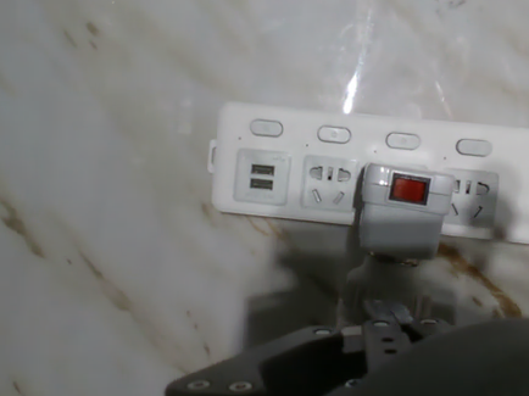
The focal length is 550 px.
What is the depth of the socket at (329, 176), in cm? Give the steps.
True size ≈ 3.1 cm
Endpoints: (326, 208), (332, 157)
Size in the image = √((332 − 326)² + (208 − 157)²) = 51 px
Distance from the camera = focal length × true size ÷ size in the image = 550 × 3.1 ÷ 51 = 33.4 cm
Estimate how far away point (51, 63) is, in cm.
37.1
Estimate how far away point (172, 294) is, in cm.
37.4
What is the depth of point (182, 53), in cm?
36.7
